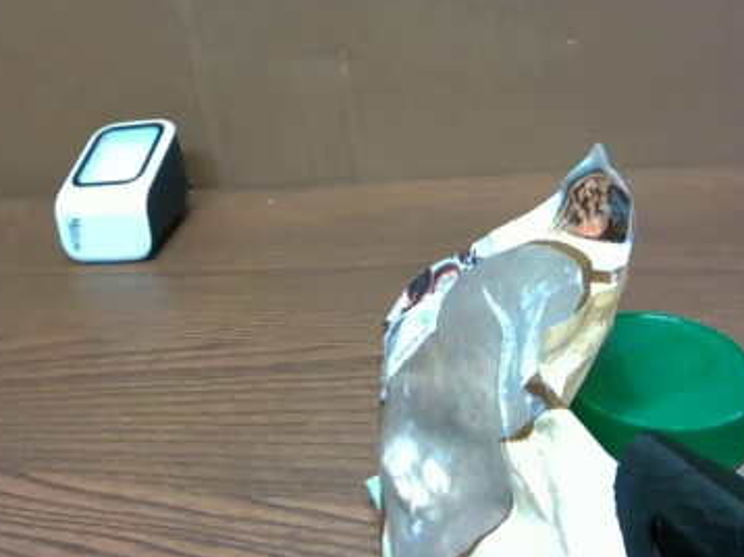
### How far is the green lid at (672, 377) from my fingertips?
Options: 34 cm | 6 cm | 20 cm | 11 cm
20 cm

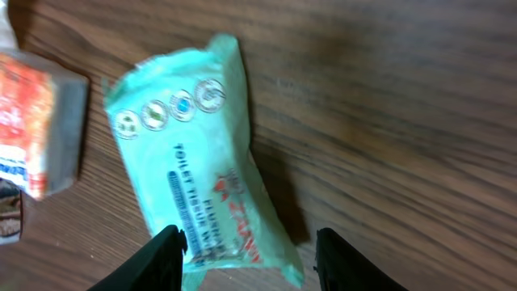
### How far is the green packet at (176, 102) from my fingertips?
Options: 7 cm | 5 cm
7 cm

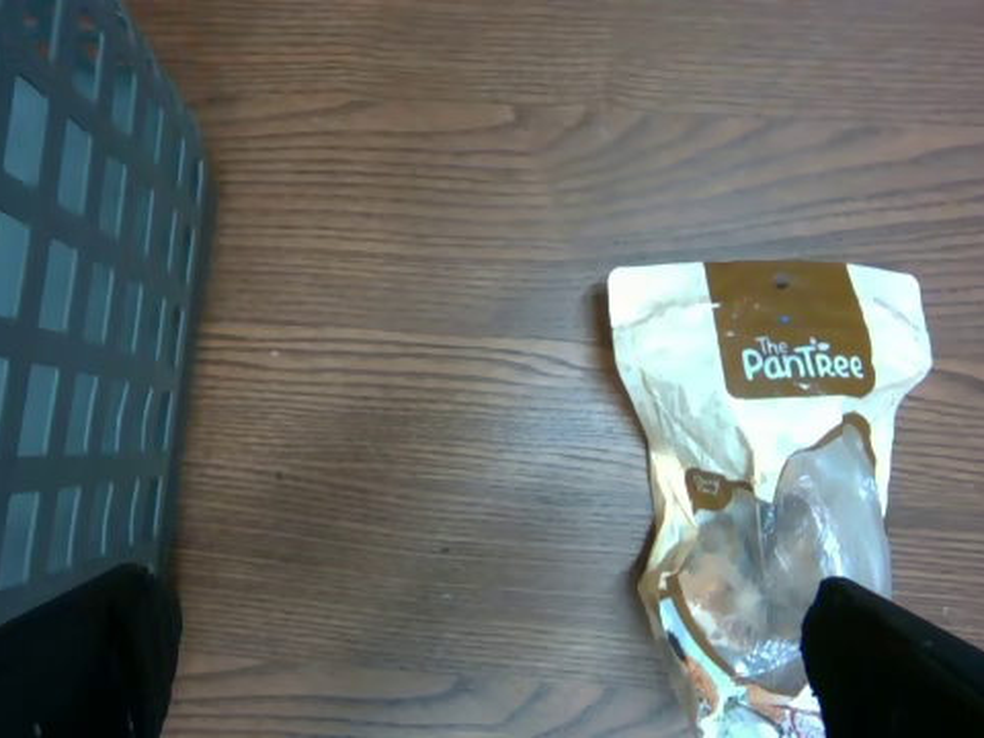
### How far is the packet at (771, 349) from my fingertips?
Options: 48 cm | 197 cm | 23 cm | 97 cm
23 cm

